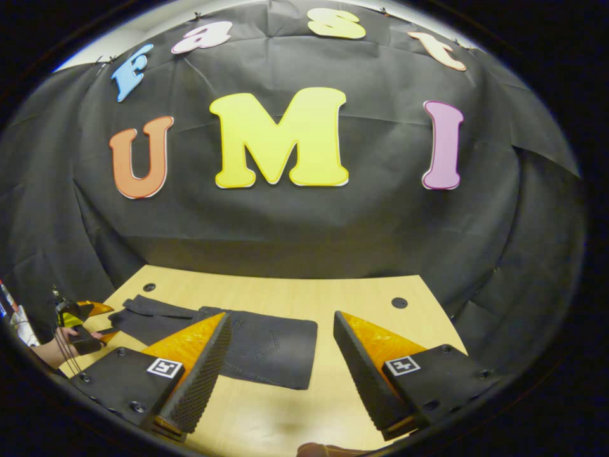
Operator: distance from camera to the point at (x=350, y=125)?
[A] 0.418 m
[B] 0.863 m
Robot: A
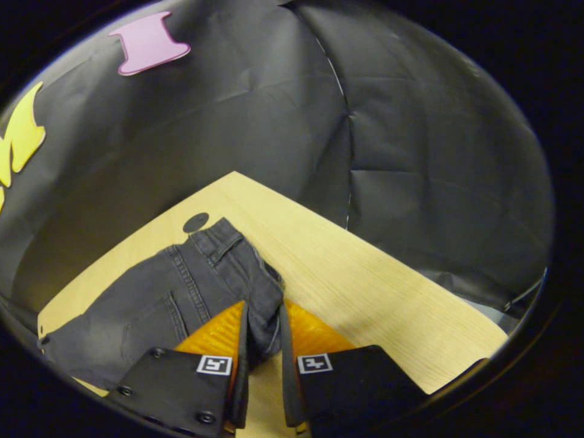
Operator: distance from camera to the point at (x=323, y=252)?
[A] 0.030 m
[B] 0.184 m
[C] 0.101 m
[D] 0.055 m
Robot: B
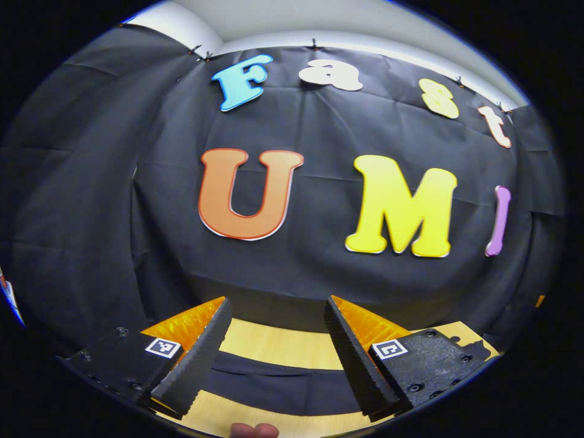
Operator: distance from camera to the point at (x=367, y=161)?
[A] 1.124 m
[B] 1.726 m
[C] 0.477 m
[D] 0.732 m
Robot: C
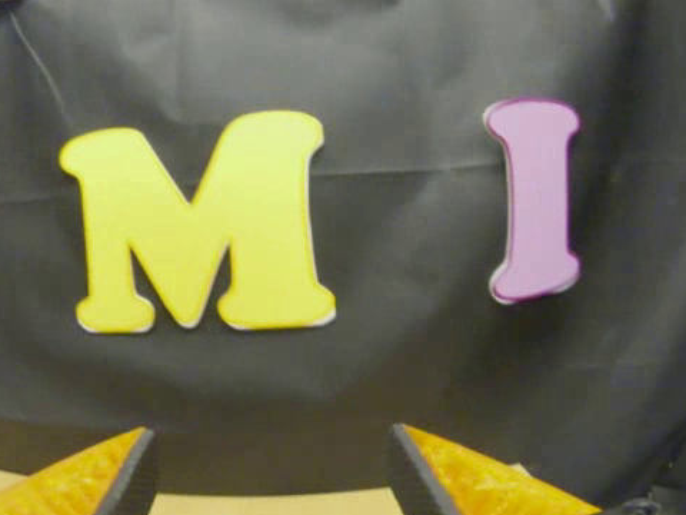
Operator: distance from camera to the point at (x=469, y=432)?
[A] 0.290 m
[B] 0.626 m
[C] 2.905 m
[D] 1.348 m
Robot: B
